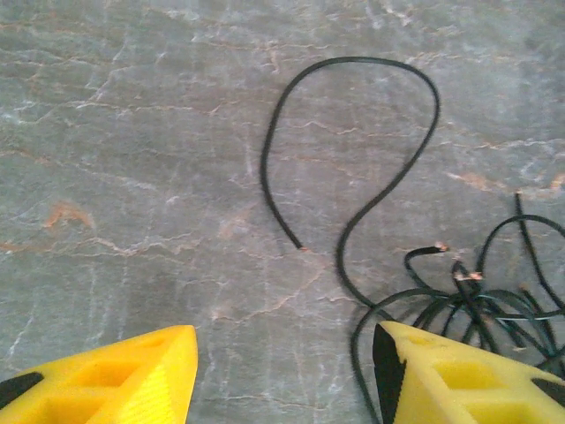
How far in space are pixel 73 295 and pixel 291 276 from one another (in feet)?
0.33

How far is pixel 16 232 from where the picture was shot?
0.482 feet

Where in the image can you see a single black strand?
(359,60)

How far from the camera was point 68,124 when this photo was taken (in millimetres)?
163

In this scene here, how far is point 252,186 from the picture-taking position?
0.600ft

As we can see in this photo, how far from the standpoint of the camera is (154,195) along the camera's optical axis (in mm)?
167

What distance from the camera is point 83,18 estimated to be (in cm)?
17.6

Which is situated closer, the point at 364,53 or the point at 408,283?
the point at 408,283

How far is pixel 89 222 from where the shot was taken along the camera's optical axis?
15.6 cm

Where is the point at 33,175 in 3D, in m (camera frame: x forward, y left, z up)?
(0.154, 0.109, 0.017)

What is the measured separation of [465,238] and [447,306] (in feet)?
0.15

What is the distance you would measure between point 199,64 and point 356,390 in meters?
0.19

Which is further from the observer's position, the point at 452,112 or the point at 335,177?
the point at 452,112

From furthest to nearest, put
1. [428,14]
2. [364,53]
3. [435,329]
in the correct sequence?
[428,14], [364,53], [435,329]

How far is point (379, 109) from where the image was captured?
21.9cm

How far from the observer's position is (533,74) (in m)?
0.27

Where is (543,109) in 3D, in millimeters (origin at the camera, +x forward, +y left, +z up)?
(268, -206, 81)
